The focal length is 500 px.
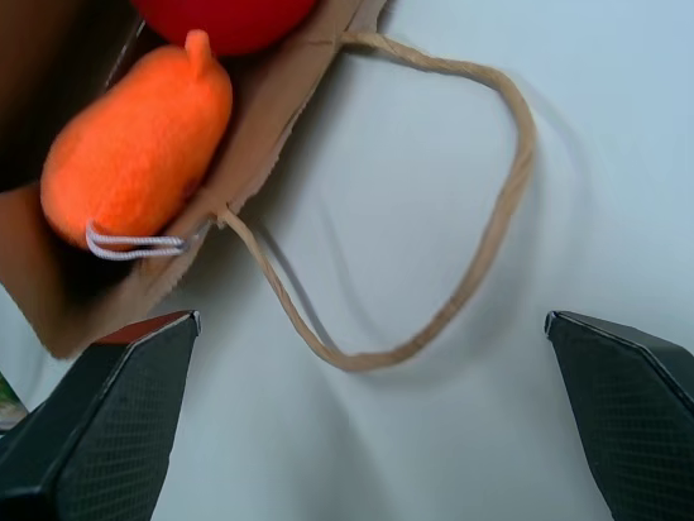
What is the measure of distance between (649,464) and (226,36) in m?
0.162

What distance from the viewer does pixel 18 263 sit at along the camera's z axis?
5.79 inches

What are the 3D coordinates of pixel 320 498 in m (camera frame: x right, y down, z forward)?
(-0.007, 0.065, 0.134)

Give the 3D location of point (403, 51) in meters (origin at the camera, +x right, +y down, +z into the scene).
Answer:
(0.016, -0.059, 0.143)

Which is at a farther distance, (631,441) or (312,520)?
(312,520)

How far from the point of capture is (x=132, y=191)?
0.155 meters

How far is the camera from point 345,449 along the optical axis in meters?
0.133

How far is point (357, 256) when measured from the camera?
0.475 ft

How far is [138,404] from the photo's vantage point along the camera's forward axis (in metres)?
0.070

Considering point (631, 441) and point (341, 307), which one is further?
point (341, 307)

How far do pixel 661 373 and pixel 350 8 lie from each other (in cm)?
13.5

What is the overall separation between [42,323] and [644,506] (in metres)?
0.156

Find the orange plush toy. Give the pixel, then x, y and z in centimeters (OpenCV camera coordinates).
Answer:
[135,149], at (-6.6, -3.5, 15.6)

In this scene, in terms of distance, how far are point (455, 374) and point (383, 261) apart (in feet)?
0.122

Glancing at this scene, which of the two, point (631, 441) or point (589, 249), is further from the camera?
point (589, 249)

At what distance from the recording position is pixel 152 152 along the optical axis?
15.7 cm

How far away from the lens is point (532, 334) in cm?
10.6

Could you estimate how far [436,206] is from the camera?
12.8 centimetres
